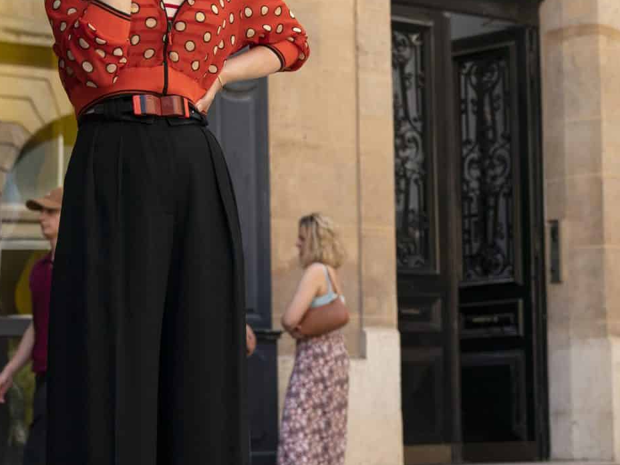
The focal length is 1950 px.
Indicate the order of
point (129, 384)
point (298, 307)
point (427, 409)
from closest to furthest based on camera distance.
point (129, 384), point (298, 307), point (427, 409)

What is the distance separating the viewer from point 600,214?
43.3ft

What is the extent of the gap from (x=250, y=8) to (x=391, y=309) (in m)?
7.87

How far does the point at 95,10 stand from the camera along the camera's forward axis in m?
4.04

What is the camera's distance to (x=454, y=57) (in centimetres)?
1379

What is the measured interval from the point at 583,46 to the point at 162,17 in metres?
9.52

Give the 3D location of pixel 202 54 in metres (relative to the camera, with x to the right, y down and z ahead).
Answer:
(-0.23, -0.37, 4.13)

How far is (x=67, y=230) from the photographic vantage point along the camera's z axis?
4.03 meters

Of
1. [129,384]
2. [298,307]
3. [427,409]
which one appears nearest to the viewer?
[129,384]

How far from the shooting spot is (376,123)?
475 inches

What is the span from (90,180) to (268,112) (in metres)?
7.44

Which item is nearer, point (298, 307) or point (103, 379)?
point (103, 379)

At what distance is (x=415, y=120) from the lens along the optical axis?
42.7 ft

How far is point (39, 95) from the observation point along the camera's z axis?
1098 centimetres

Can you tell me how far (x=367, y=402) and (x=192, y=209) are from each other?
7824mm

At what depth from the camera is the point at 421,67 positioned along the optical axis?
13.1m

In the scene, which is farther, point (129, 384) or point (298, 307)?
point (298, 307)

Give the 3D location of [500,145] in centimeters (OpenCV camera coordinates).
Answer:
(133, -61, 1361)

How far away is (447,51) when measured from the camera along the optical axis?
1311 centimetres

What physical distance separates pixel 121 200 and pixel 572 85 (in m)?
9.69

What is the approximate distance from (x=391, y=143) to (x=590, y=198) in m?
1.84

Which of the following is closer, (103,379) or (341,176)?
(103,379)

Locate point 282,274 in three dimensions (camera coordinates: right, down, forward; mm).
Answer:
(-156, 244, 11422)
